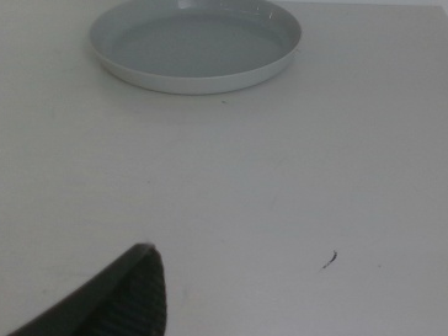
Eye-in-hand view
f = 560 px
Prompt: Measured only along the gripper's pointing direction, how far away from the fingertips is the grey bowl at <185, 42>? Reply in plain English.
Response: Estimated 16.5 in.

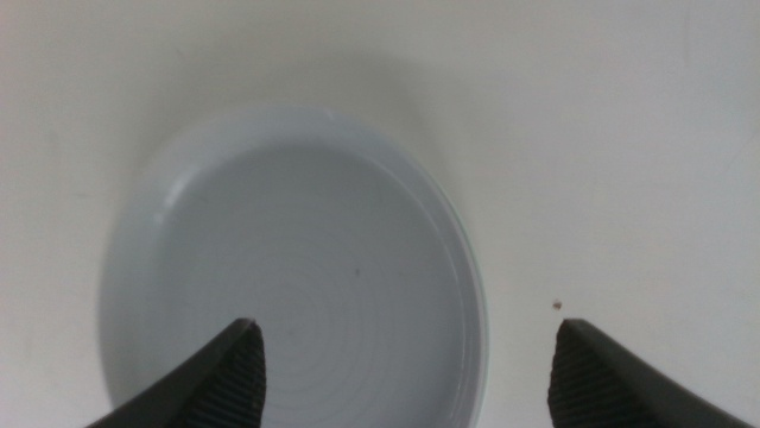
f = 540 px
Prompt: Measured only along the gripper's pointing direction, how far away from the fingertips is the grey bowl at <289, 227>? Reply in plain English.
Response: Estimated 4.9 in.

